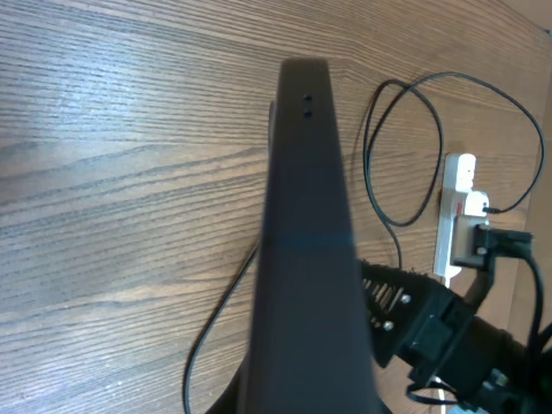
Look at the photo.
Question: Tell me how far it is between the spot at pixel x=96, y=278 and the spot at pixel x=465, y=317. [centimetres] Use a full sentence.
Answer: The straight-line distance between the spot at pixel x=96, y=278 and the spot at pixel x=465, y=317 is 27.7 centimetres.

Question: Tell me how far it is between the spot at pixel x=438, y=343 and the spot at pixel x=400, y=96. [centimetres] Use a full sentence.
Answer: The straight-line distance between the spot at pixel x=438, y=343 and the spot at pixel x=400, y=96 is 34.3 centimetres.

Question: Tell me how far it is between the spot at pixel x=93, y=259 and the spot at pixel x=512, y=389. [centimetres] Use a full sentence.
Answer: The straight-line distance between the spot at pixel x=93, y=259 and the spot at pixel x=512, y=389 is 31.8 centimetres.

